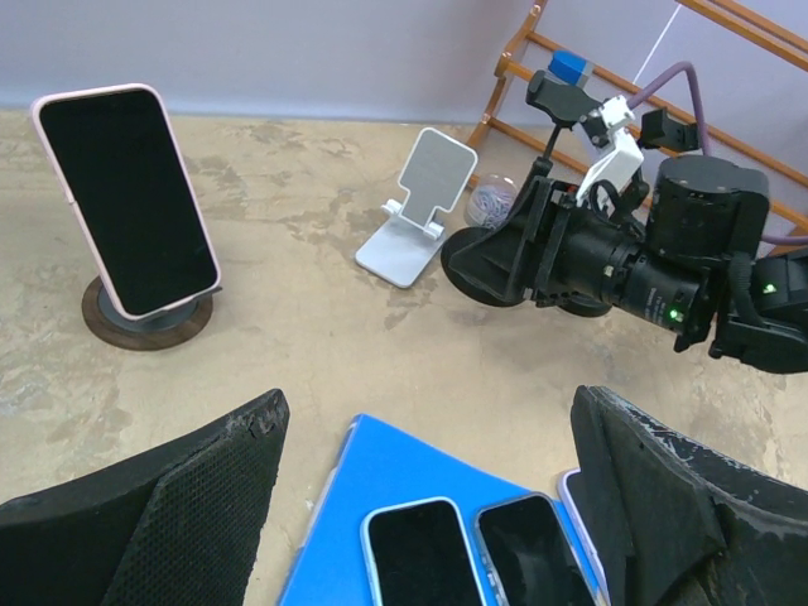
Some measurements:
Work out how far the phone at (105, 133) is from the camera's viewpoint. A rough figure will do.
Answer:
Somewhere near 13 inches.
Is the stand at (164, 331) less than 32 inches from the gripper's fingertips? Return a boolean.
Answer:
True
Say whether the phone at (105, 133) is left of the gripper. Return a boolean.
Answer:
True
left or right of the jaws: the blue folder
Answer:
It's left for the blue folder.
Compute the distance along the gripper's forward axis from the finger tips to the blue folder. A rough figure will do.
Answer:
4 inches or so.
